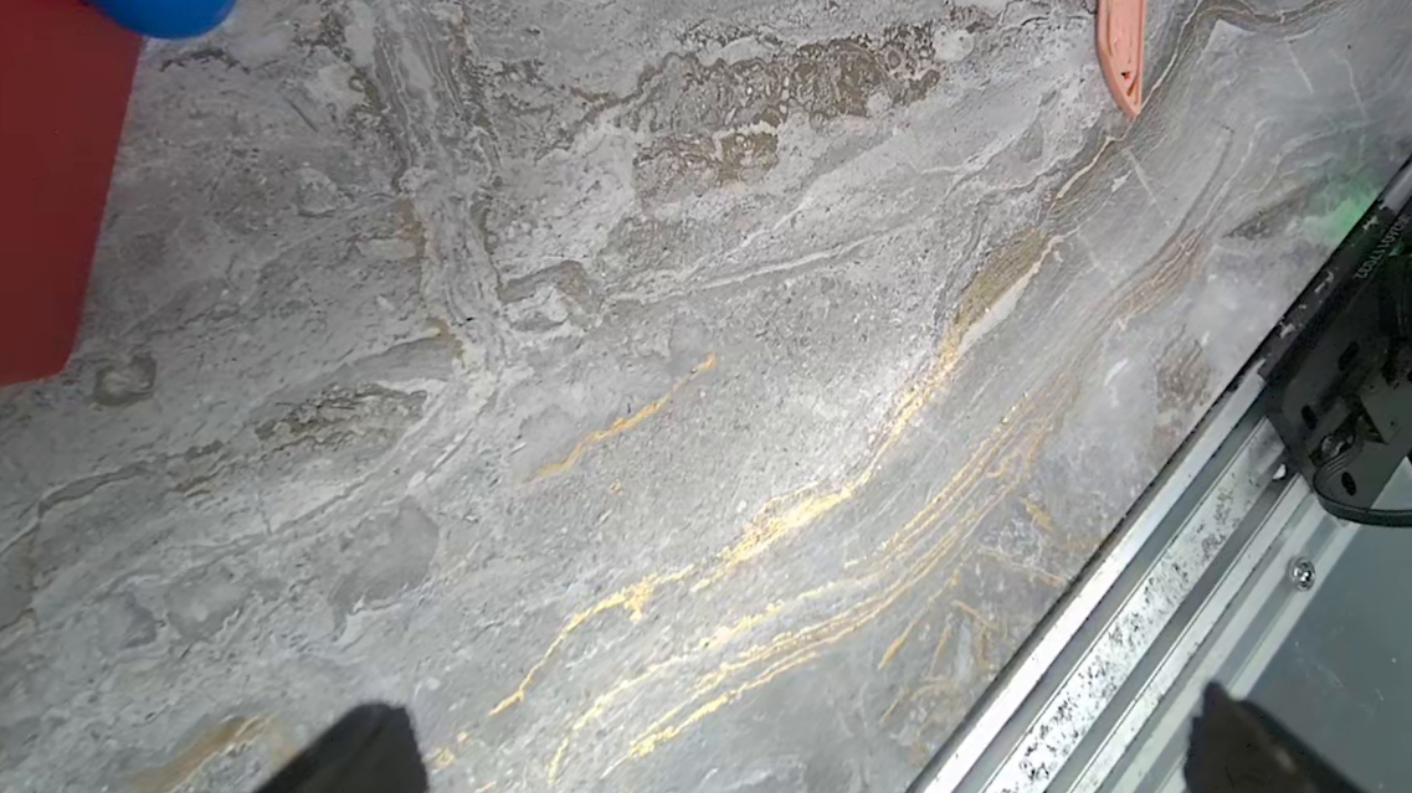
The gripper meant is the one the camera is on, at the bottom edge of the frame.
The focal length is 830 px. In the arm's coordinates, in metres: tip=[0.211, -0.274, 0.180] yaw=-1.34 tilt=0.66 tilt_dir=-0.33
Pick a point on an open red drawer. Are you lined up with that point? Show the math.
Open red drawer: at (22, 96)
Spot straight below the gripper: (598, 508)
Offset right in the image ≈ -0.121 m
Offset up in the image ≈ 0.092 m
Image right, in the arm's axes = (cos(yaw), sin(yaw)) = (cos(-1.34), sin(-1.34)) = (0.229, -0.973)
Image up, in the arm's axes = (-sin(yaw), cos(yaw)) = (0.973, 0.229)
Move = offset right · image right + offset up · image up = -0.121 · (0.229, -0.973) + 0.092 · (0.973, 0.229) = (0.062, 0.139) m
Target = tip + move = (0.211, -0.274) + (0.062, 0.139) = (0.273, -0.135) m
Distance to move = √(0.062² + 0.139²) = 0.152 m
Lined up (within 0.02 m)? 0.152 ≥ 0.02, so no
